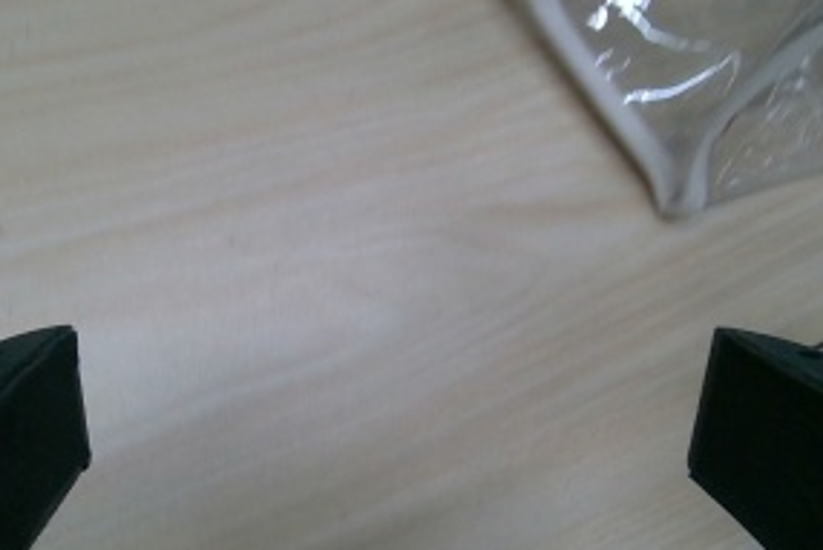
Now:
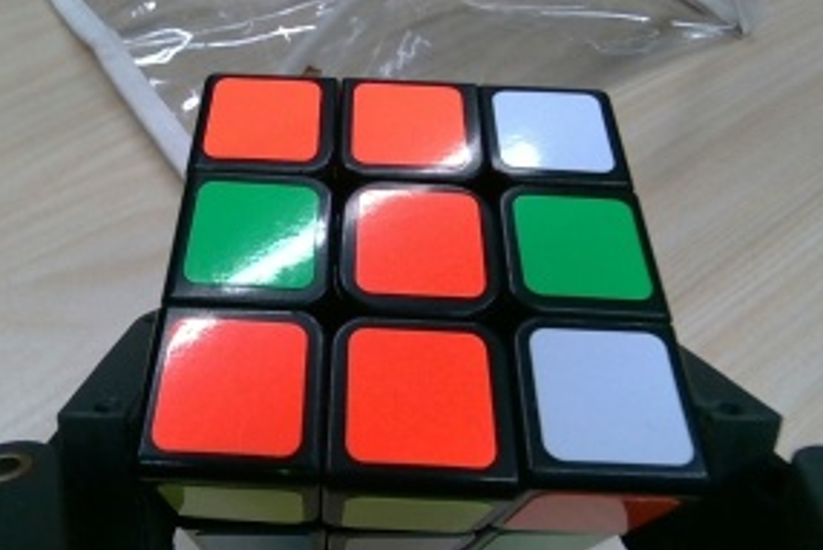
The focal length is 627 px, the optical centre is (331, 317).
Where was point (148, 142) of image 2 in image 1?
[571, 93]
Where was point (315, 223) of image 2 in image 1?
out of view
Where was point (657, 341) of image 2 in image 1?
out of view
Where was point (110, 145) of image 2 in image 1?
[532, 90]
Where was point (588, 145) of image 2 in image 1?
out of view
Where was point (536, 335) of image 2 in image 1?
out of view
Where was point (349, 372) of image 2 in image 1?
out of view
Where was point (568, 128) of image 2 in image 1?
out of view
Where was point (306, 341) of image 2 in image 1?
out of view
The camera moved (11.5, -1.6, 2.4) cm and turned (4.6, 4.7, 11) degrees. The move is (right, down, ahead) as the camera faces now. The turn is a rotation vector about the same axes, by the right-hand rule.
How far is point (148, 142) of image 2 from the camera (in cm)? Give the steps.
Match in image 1: (571, 93)
Lens distortion: small
Without the rotation = (571, 93) rotated by (-4.6, -4.7, -11) degrees = (469, 118)
Parallax in x = 469 - 148 = 321 px
Pixels from centre = 469 - 331 = 138 px
Depth = (focal length · move right - pixels from centre · move ahead) / parallax = (627 · 11.5 - 138 · 2.4) / 321 = (7210.5 - 331.2) / 321 = 6879.3 / 321 = 21.4 cm
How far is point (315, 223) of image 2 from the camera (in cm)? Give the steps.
Match in image 1: out of view, so can't triangulate
Depth ≈ 8.0 cm
